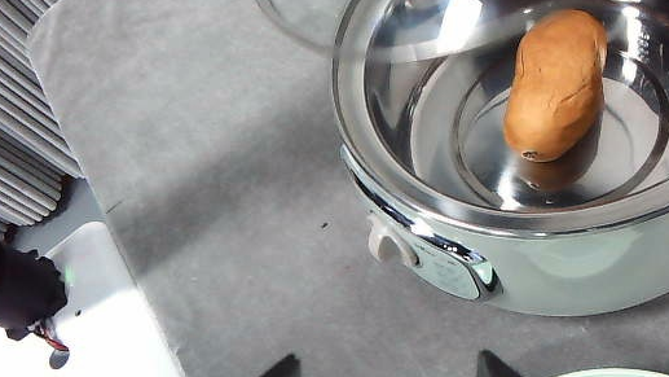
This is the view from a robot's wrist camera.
What's the depth to the potato at (554, 104)? Round it.
32 cm
For my lab report, what is the width of the potato at (554, 104)? Round it.
5 cm
What's the physical length of the potato at (554, 104)? Round it.
9 cm
